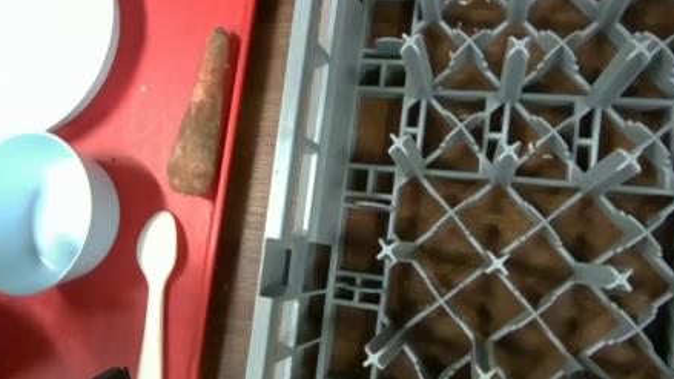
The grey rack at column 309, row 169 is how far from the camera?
I'd say 28.4 cm.
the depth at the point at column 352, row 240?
Roughly 33.3 cm from the viewpoint.
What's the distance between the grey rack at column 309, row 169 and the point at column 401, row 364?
Roughly 13.7 cm in a straight line.
